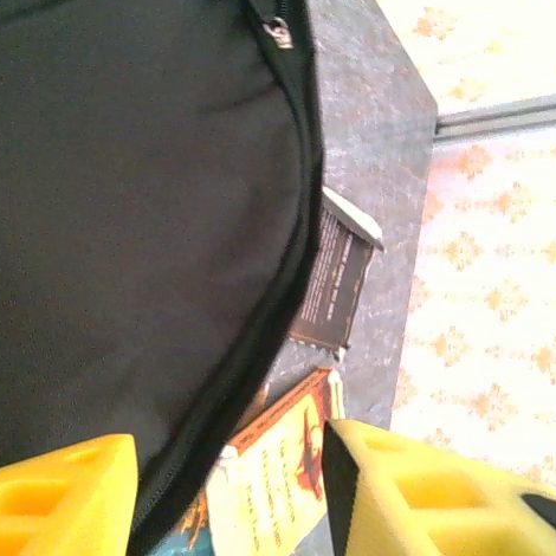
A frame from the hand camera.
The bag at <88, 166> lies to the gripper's left.
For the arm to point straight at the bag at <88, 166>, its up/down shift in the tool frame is 3.6 cm up.
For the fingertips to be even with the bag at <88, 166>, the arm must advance 8.8 cm.
